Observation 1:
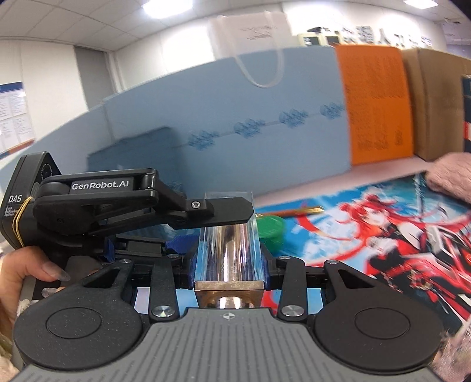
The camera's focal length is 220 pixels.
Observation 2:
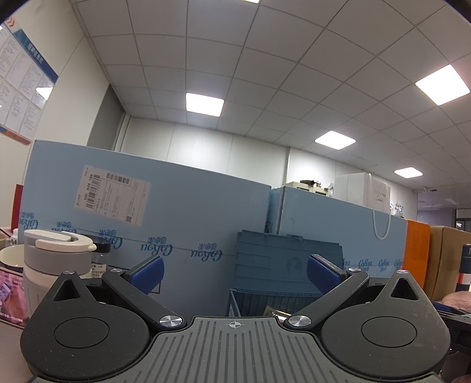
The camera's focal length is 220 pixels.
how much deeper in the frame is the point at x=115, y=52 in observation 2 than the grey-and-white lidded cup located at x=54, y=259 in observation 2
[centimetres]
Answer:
175.3
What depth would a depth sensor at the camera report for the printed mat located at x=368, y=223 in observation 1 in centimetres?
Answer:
26.7
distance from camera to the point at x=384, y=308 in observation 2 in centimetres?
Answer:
5.9
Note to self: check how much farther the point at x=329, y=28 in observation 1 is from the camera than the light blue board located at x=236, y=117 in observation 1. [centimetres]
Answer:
231.4
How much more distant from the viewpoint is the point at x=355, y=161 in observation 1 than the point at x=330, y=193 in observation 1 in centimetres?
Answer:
7.2
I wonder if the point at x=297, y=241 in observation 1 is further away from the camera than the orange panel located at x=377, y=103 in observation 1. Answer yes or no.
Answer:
no
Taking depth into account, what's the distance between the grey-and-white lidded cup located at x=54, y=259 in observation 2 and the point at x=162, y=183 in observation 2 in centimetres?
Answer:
22.8
